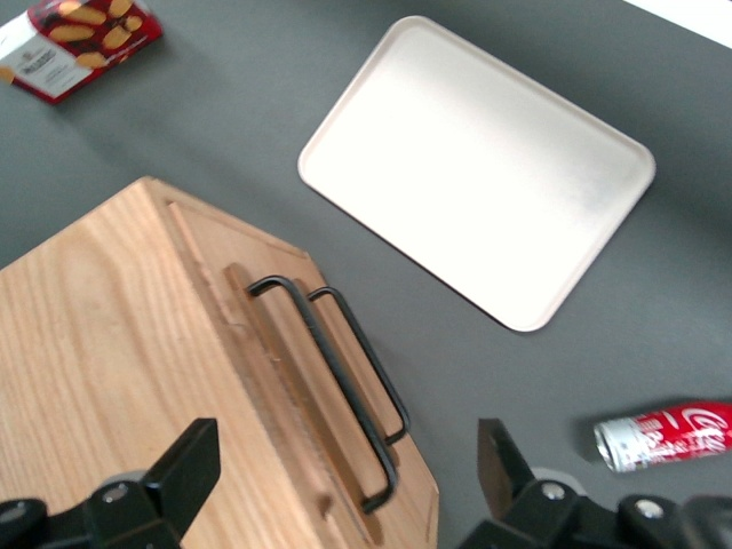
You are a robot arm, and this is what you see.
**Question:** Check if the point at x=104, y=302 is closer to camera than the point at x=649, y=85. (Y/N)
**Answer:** Y.

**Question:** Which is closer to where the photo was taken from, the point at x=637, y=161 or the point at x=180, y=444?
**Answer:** The point at x=180, y=444.

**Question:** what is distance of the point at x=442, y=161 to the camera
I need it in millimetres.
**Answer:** 564 mm.

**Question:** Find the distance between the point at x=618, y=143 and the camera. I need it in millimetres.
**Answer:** 529 mm.

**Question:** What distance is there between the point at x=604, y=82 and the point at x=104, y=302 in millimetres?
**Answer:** 583 mm.

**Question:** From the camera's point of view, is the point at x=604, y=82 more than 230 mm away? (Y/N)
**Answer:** Y.

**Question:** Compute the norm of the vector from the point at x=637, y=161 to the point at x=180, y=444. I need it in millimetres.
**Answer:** 578 mm.

